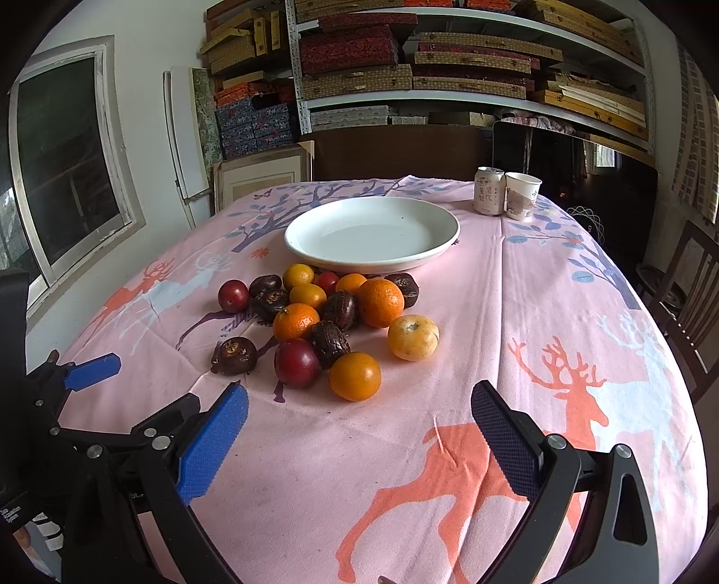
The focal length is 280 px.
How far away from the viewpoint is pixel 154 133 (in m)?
0.91

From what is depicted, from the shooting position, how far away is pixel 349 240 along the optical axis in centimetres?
41.5

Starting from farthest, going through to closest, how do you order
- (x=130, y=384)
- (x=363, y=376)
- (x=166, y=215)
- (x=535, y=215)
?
(x=166, y=215) → (x=535, y=215) → (x=130, y=384) → (x=363, y=376)

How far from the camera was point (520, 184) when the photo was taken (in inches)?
15.91

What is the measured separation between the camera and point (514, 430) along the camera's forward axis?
0.07 m

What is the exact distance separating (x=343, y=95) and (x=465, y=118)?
1.908 ft

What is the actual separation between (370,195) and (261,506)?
611mm

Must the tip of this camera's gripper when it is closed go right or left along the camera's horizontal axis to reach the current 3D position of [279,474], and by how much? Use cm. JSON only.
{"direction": "left", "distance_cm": 5.6}

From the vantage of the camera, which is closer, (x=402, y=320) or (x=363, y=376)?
(x=363, y=376)

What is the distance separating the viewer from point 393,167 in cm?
117.8

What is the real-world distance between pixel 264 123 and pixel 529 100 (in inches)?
54.46

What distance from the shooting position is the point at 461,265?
343 mm

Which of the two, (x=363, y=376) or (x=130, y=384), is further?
(x=130, y=384)

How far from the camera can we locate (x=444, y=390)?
0.658 feet

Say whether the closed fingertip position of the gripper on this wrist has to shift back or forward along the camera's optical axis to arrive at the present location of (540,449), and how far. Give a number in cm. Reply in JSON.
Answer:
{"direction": "back", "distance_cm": 6.8}

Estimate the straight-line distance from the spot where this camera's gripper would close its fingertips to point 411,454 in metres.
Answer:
0.08

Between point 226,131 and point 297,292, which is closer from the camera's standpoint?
point 297,292

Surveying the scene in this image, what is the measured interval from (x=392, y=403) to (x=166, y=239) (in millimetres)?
1527

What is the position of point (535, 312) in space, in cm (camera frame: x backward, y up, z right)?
(-25.4, -0.7, 18.6)

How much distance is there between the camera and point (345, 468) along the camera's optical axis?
0.16 meters

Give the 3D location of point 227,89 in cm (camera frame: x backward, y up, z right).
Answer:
(-113.1, 130.8, -80.8)

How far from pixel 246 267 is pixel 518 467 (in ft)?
1.34

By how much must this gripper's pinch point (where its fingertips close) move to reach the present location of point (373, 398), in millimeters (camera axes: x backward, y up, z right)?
(-72, -33, 8)

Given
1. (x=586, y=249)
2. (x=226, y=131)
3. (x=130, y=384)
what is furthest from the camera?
(x=226, y=131)

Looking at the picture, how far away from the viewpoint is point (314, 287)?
0.28 metres

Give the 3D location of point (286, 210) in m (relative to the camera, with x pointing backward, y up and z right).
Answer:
(-0.581, 0.217, -0.167)

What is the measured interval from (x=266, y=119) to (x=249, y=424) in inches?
63.29
